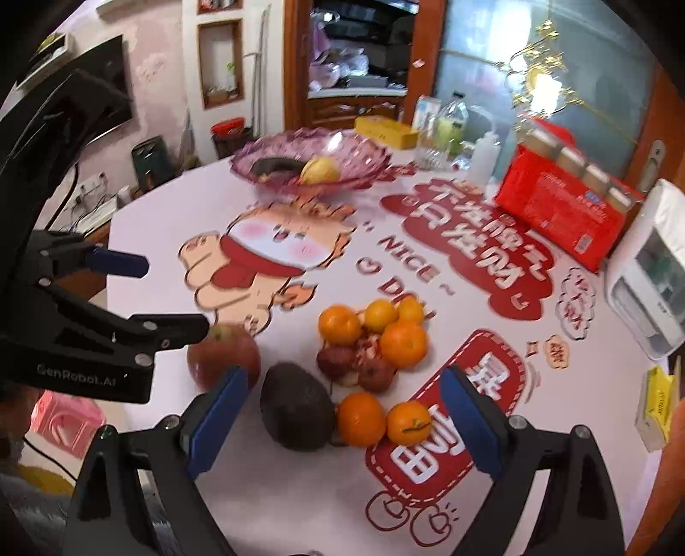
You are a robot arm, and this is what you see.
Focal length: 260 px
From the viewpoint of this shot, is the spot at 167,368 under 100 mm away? no
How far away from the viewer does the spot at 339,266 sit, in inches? Around 12.7 in.
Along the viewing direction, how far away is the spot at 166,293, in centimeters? Roughly 28.1 cm.
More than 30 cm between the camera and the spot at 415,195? yes
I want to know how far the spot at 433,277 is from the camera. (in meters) 0.322 m from the camera.
